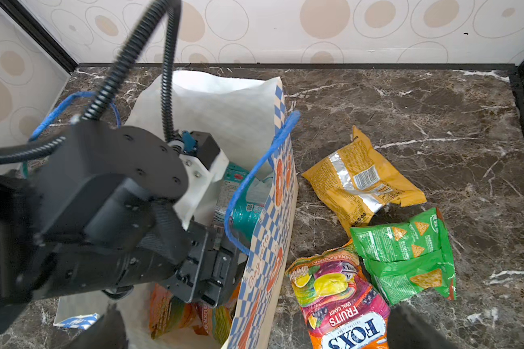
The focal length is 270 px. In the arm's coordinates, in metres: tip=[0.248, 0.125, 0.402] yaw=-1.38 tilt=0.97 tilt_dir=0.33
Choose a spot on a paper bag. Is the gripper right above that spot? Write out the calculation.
Paper bag: at (235, 109)
Spot straight below the gripper: (303, 321)
Gap right in the image ≈ -0.056 m
Gap up in the image ≈ 0.227 m
Image right, in the arm's axes = (cos(yaw), sin(yaw)) = (cos(-1.38), sin(-1.38)) = (0.190, -0.982)
Image up, in the arm's axes = (-sin(yaw), cos(yaw)) = (0.982, 0.190)
Move = gap right · image right + gap up · image up = -0.056 · (0.190, -0.982) + 0.227 · (0.982, 0.190) = (0.212, 0.098) m
Target = tip + move = (0.248, 0.125) + (0.212, 0.098) = (0.460, 0.223) m
Length of the move = √(0.212² + 0.098²) = 0.234 m
Lined up (within 0.02 m)? 0.234 ≥ 0.02, so no
